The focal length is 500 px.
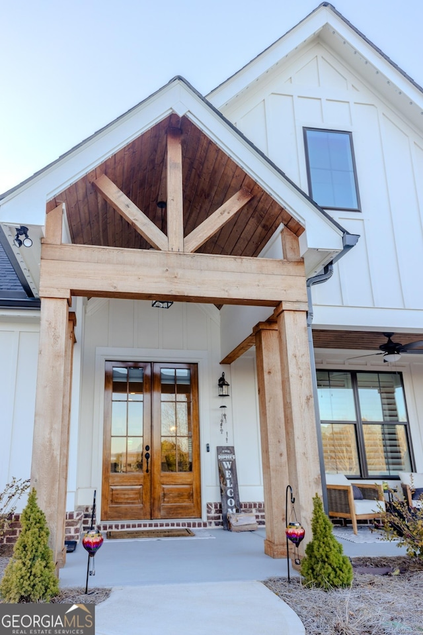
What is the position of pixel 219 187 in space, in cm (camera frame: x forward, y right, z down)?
(540, 8, -140)

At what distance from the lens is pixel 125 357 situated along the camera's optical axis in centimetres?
754

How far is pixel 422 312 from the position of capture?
6.76 m

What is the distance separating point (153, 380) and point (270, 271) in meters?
3.52

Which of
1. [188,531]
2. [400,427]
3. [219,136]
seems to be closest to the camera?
[219,136]

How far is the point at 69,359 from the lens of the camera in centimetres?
491

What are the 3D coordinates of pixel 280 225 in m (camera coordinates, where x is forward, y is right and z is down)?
(5.05, 0.69, -0.92)

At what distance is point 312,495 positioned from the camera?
13.9 ft

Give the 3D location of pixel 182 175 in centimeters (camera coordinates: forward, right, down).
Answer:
(513, -30, -145)

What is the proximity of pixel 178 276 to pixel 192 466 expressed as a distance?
155 inches

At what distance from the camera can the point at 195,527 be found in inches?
282

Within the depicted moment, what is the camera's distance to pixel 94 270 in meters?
4.35

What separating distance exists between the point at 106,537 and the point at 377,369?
5.17 m

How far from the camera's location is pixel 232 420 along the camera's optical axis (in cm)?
768

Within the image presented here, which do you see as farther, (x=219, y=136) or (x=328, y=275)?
(x=328, y=275)

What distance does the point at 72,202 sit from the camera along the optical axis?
472cm

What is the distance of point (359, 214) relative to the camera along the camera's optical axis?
6.96 m

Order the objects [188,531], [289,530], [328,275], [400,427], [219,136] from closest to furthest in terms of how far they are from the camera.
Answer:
1. [289,530]
2. [219,136]
3. [328,275]
4. [188,531]
5. [400,427]

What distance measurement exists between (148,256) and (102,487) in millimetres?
3991

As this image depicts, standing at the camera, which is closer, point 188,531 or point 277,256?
point 277,256

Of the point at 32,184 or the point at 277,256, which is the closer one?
the point at 32,184

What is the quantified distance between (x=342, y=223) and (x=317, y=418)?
2.75 metres

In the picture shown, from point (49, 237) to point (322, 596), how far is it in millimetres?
3537
